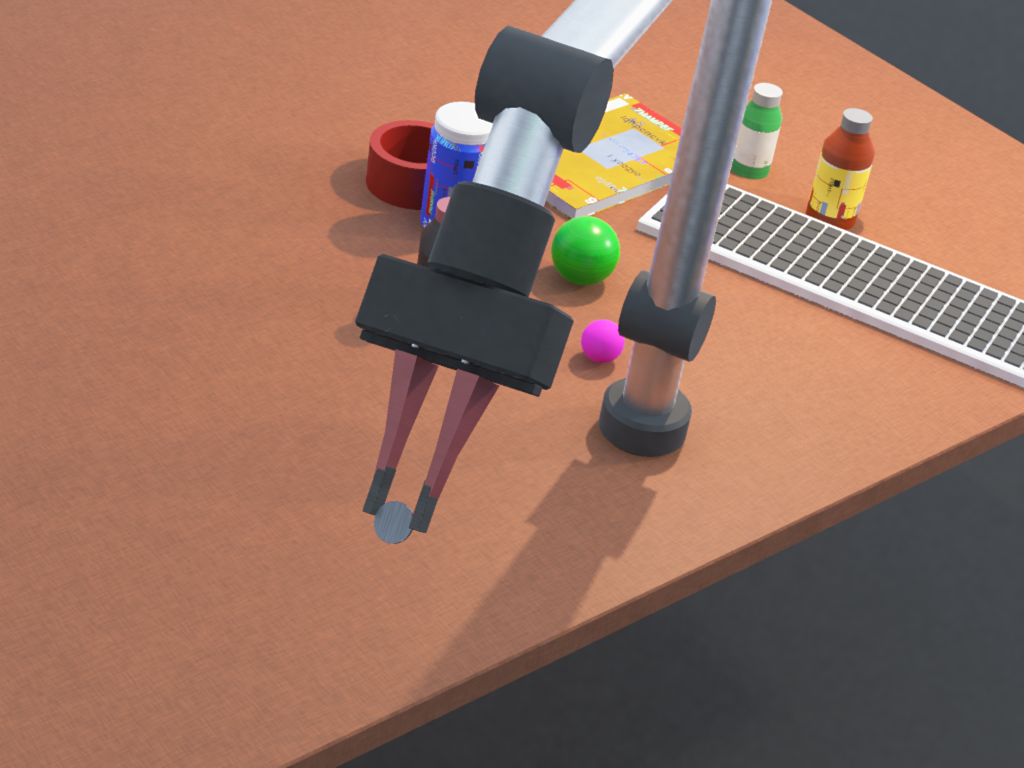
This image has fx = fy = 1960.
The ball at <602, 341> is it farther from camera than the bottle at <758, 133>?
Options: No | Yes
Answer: No
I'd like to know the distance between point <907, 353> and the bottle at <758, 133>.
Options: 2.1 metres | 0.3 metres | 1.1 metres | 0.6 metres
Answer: 0.3 metres
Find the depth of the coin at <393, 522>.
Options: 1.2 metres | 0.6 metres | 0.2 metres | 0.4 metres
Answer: 1.2 metres
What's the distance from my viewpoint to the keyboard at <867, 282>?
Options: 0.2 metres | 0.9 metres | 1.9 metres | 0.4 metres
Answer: 1.9 metres
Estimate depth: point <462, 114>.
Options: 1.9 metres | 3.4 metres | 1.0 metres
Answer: 1.9 metres
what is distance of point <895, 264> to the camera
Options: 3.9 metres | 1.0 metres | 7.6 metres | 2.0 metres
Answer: 2.0 metres
